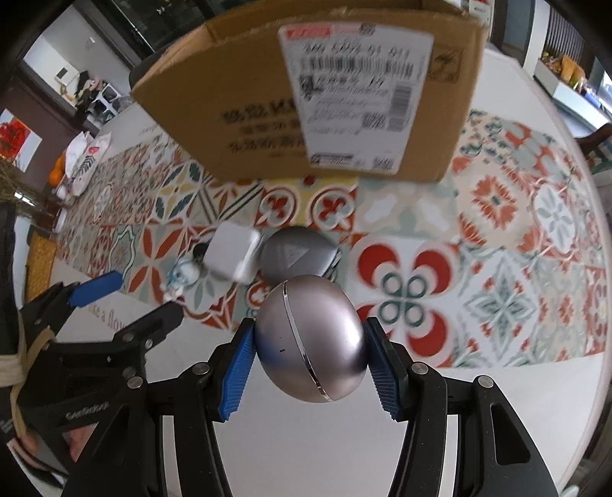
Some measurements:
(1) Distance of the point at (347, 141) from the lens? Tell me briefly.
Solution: It's 6.0 inches away.
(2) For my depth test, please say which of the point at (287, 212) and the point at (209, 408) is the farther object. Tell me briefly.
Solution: That's the point at (287, 212).
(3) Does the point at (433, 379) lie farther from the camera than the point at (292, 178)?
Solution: Nope.
